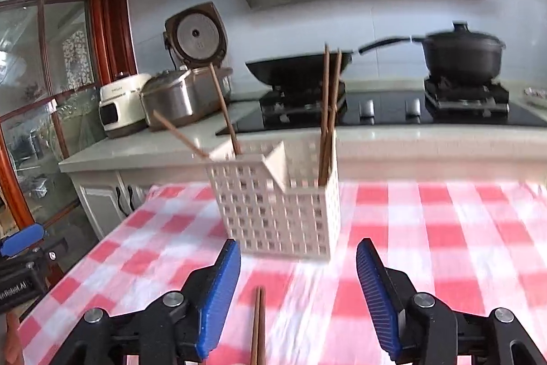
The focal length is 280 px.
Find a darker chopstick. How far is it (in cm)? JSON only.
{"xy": [236, 145], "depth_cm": 38.3}
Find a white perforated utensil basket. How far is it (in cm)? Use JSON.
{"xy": [274, 206], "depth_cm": 32.2}
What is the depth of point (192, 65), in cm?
104.7
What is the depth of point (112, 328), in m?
0.062
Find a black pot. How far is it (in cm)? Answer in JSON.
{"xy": [465, 56], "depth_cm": 53.1}
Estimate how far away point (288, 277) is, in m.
0.329
